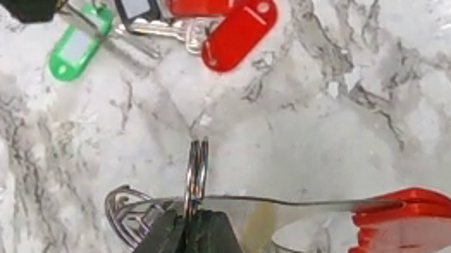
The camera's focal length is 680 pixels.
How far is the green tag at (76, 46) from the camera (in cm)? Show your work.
Actual size ≈ 4.7 cm
Opposite edges: (56, 78), (101, 7)
Apparent size = √((101 - 56)² + (78 - 7)²) = 84 px
Depth = focal length × actual size / apparent size = 680 × 4.7 / 84 = 38.0 cm
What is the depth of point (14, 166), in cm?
37.2
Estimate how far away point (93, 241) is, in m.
0.349
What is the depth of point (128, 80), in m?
0.368
